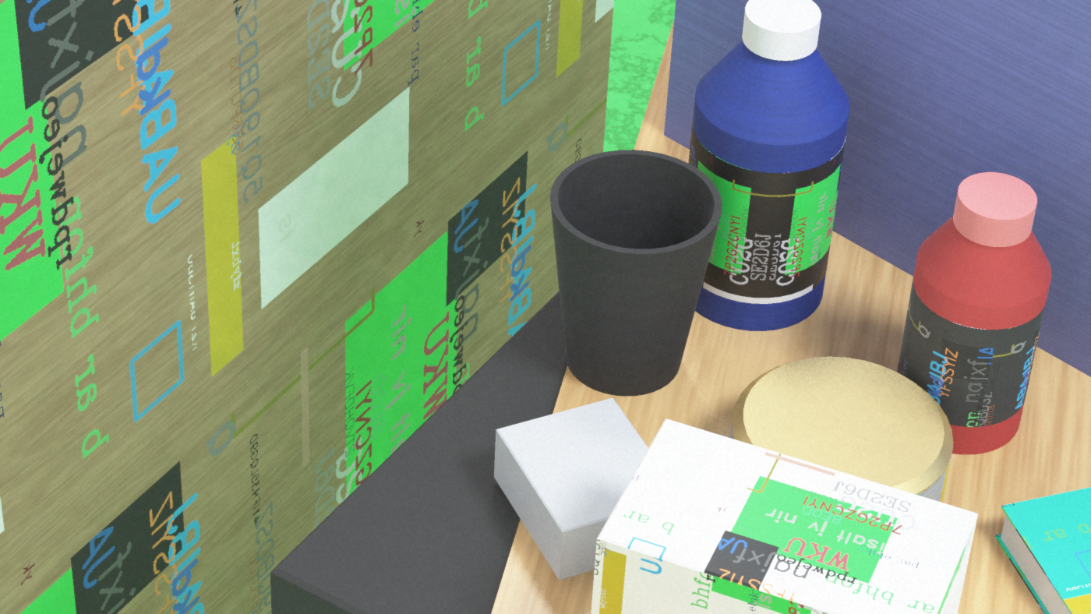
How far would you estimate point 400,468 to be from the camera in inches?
40.09

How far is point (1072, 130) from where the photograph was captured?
102.3 centimetres

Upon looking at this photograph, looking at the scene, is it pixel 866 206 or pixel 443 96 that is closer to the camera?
pixel 866 206

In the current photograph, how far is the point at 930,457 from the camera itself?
0.982m

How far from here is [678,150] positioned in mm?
1187

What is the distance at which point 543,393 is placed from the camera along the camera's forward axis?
105.7 centimetres

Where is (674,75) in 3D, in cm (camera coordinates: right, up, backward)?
(5.8, 10.4, -117.2)

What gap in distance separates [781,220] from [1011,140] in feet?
0.321

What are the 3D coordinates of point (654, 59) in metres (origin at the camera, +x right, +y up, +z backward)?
(0.107, 0.244, -2.561)

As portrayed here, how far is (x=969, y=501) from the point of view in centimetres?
101.5

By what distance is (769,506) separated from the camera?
0.898 metres

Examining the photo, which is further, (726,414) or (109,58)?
(109,58)

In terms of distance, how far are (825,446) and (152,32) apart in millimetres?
520

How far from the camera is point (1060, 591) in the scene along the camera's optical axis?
0.955 m

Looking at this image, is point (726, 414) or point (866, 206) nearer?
point (726, 414)

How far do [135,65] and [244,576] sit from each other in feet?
1.446

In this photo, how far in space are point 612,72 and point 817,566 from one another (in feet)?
5.557
